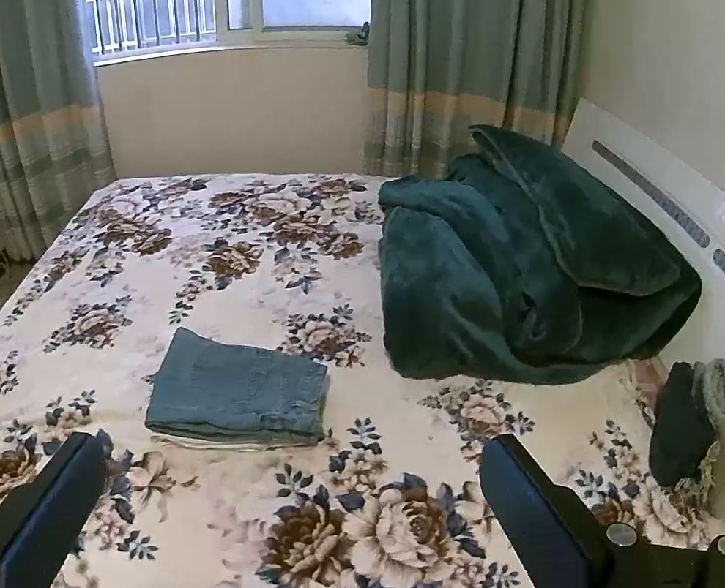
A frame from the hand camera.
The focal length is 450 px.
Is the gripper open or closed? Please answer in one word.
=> Open
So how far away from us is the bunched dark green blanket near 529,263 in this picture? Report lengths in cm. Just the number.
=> 92.2
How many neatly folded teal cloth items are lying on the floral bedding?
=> One item
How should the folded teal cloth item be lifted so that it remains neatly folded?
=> Grip all layers together and keep level
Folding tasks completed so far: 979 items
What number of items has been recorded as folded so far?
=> 979 items
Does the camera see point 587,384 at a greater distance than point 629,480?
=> yes
